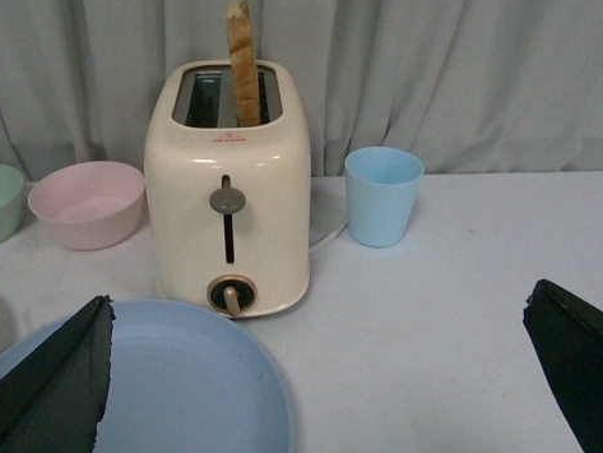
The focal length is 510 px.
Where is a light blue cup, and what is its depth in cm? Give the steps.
Position in the image: (383, 222)
Endpoints: (385, 147), (385, 245)
Apparent size = 245 - 147 = 98 px
Actual size ≈ 10.3 cm
Depth = focal length · actual size / apparent size = 510 · 10.3 / 98 = 53.6 cm
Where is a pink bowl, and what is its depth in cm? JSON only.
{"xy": [88, 203], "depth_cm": 58.2}
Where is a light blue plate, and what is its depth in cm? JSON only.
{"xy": [199, 407], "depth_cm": 36.2}
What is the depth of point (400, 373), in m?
0.40
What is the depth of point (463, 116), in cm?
58.7
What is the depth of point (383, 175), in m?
0.54
